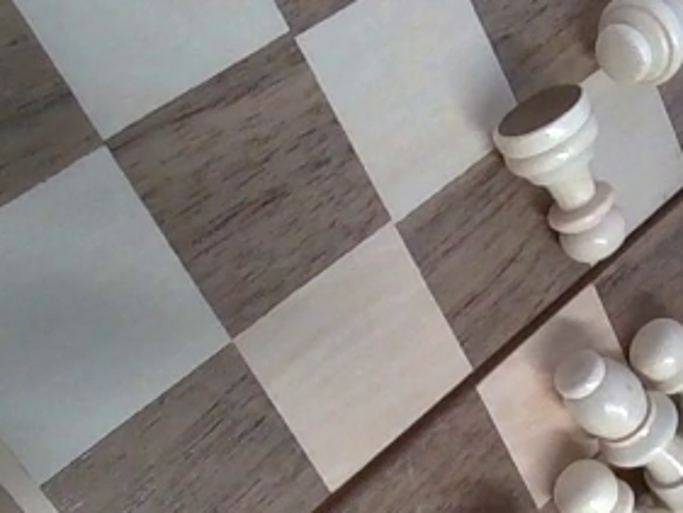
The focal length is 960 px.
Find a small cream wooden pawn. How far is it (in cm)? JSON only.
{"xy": [548, 132], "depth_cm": 14.1}
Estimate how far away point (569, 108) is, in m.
0.14
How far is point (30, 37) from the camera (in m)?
0.11
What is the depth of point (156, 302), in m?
0.12
